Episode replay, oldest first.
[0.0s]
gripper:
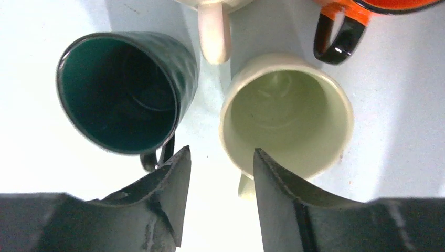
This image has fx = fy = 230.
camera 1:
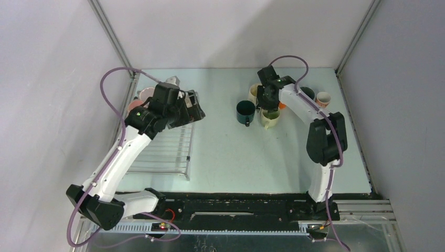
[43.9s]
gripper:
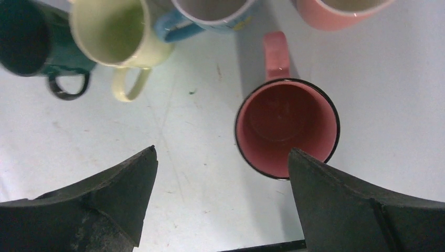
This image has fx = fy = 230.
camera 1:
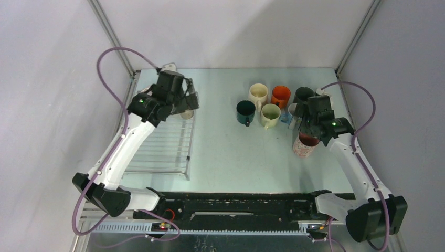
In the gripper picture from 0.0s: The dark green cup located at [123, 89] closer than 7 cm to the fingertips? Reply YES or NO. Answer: NO
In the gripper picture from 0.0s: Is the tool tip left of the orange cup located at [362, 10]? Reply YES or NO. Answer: YES
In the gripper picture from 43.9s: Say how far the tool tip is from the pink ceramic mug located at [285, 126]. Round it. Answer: Measured at the fingertips, my distance to the pink ceramic mug located at [285, 126] is 17 cm.
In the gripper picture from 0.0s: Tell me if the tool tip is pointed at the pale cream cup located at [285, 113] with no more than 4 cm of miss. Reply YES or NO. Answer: NO
